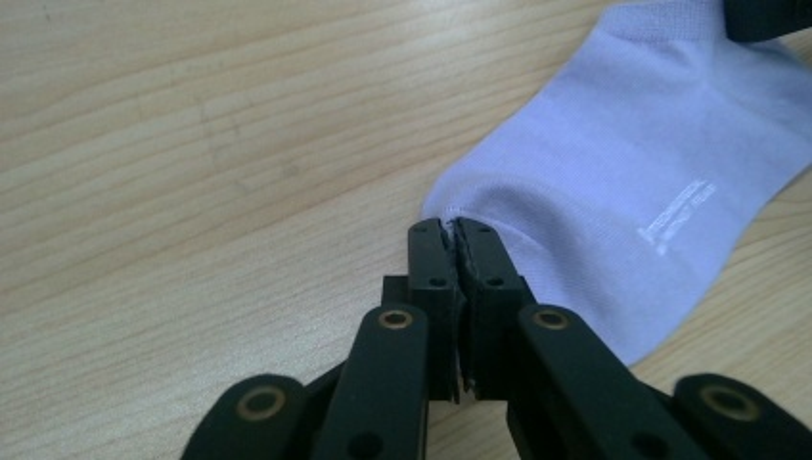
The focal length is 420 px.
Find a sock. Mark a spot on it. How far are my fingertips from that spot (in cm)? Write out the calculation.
Where the fingertips would meet: pixel (441, 257), depth ≈ 11.4 cm
Sock: pixel (621, 181), depth ≈ 12.8 cm
Ahead = object depth - fingertip depth = 12.8 - 11.4 = 1.4 cm
Right of the fingertips ≈ 5.7 cm
Down from the fingertips ≈ -2.3 cm
Distance = √(ahead² + right² + down²) = √(1.4² + 5.7² + (-2.3)²) = 6.3 cm
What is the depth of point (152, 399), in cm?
10.3
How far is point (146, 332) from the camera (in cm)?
11.0
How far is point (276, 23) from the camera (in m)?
0.16
